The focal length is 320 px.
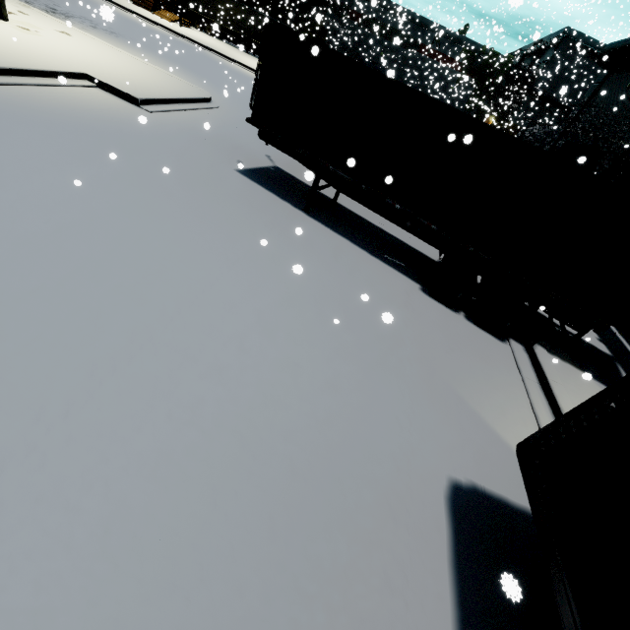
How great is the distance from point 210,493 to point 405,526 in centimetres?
221

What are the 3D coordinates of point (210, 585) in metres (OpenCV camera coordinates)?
(-0.89, 2.29, 2.66)

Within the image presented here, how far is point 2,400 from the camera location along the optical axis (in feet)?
10.2

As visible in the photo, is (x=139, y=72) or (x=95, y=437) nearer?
(x=95, y=437)

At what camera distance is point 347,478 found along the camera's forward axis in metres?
3.77

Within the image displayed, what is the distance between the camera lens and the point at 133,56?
1448cm

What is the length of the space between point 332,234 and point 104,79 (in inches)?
387

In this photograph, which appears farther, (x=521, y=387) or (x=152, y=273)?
(x=521, y=387)

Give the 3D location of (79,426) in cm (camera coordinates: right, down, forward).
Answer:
(-238, 113, 318)

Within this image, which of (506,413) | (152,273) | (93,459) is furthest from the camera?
(506,413)

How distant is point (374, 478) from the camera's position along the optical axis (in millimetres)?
3885

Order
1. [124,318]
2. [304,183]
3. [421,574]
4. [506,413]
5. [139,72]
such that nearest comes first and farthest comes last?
1. [421,574]
2. [124,318]
3. [506,413]
4. [304,183]
5. [139,72]

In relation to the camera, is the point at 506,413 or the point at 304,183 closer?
the point at 506,413

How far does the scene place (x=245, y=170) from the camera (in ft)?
32.3

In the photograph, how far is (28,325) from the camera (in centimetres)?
376

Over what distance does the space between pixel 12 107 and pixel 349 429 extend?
34.9ft

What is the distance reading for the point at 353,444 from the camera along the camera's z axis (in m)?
4.12

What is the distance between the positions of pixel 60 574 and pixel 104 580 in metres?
0.32

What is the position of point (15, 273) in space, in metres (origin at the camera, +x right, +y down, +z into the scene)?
(-4.03, -0.56, 4.23)

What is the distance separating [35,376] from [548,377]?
8.54m

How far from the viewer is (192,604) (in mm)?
2539

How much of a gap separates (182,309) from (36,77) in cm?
1027

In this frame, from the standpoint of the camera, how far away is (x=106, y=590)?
2.45 m
